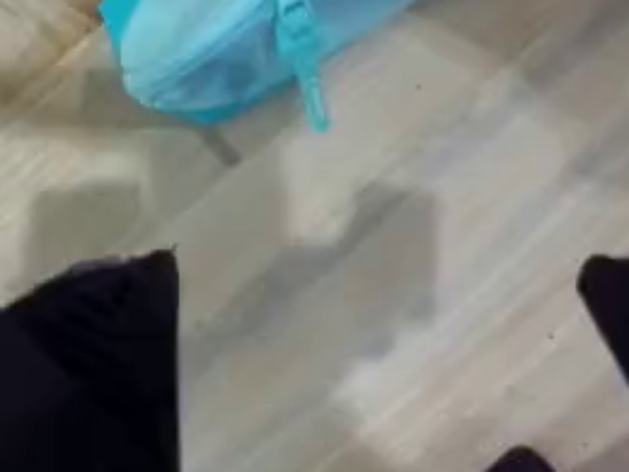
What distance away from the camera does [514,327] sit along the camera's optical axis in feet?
1.495

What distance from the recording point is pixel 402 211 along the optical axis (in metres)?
0.437

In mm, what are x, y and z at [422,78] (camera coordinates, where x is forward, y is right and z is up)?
(434, 50, 76)

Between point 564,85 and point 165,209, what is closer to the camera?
point 165,209

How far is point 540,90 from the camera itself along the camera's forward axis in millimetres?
448

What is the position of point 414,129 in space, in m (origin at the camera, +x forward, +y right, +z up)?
(0.435, 0.047, 0.051)

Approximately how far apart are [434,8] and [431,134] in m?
0.060

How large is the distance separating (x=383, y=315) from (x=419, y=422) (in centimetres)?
5.6

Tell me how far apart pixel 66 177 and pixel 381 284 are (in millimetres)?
160

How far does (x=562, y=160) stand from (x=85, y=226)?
234mm

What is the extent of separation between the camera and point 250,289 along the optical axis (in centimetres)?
42.3

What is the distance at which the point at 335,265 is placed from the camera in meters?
0.432

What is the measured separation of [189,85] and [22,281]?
0.126m

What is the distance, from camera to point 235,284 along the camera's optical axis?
42.1 cm

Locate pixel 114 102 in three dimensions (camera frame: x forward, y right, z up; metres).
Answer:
(0.399, -0.093, 0.062)

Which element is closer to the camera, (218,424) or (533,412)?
(218,424)

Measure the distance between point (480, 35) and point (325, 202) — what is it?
11.0 centimetres

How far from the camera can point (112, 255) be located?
1.316 ft

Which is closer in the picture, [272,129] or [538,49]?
[272,129]

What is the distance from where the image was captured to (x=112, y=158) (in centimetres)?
40.2

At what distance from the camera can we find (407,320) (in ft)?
1.452
